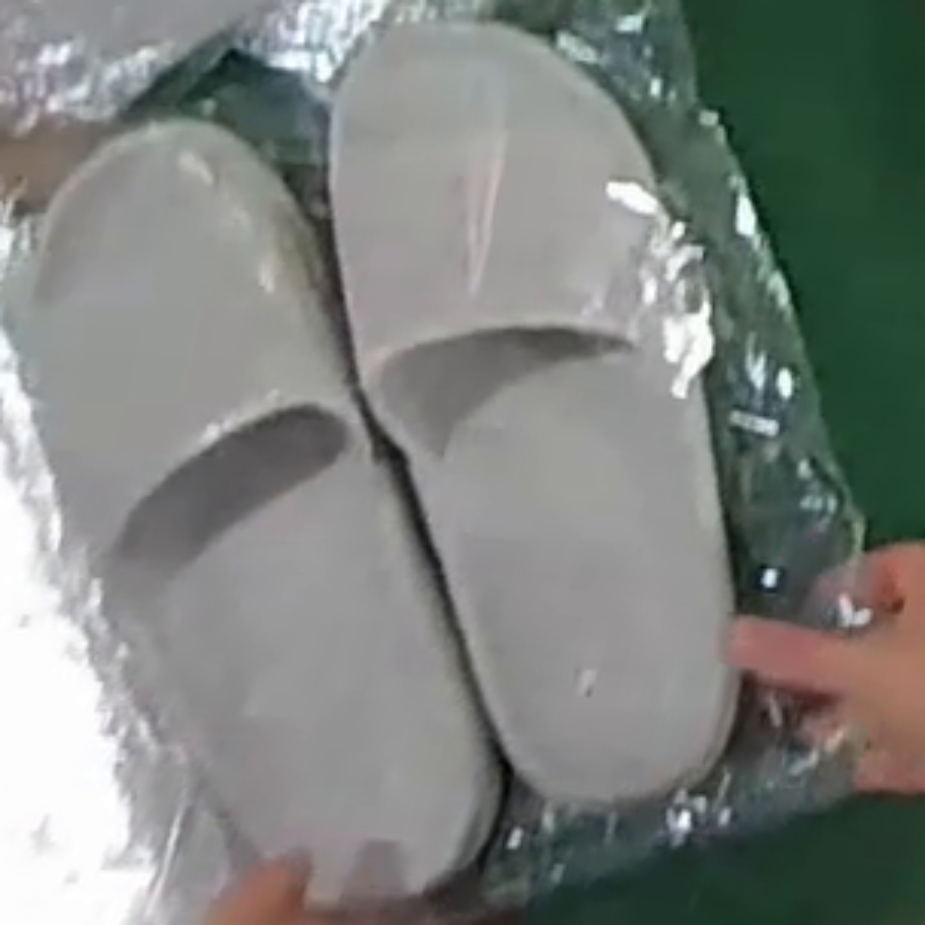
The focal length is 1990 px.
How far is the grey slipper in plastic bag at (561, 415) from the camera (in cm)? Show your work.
Endpoints: (421, 23), (677, 788)
Physical size ≈ 26.9 cm
Size in the image = √((677 − 421)² + (788 − 23)²) = 807 px
Distance from the camera = focal length × physical size ÷ size in the image = 1990 × 26.9 ÷ 807 = 66.3 cm
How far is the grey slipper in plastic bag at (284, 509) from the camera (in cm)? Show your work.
Endpoints: (115, 135), (376, 899)
Physical size ≈ 26.9 cm
Size in the image = √((376 − 115)² + (899 − 135)²) = 807 px
Distance from the camera = focal length × physical size ÷ size in the image = 1990 × 26.9 ÷ 807 = 66.3 cm
